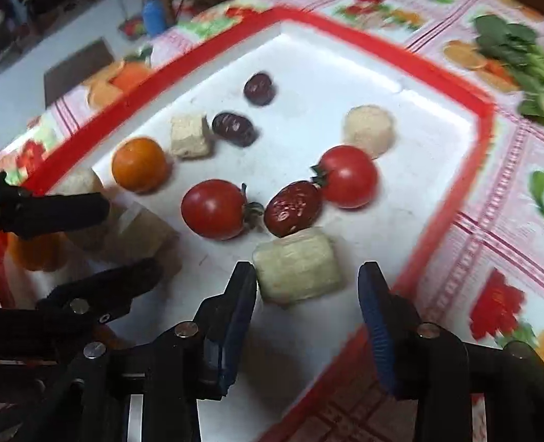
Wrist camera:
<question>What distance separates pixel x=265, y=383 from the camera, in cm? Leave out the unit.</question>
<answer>12.7</answer>
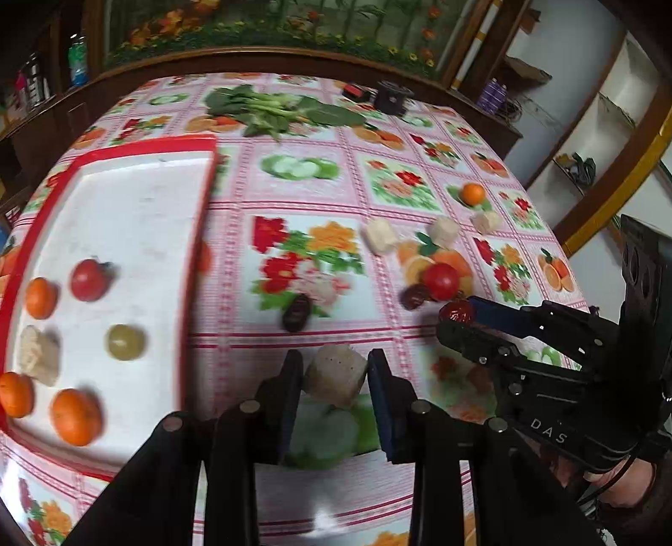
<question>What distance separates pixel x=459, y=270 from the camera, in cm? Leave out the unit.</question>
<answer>24.2</answer>
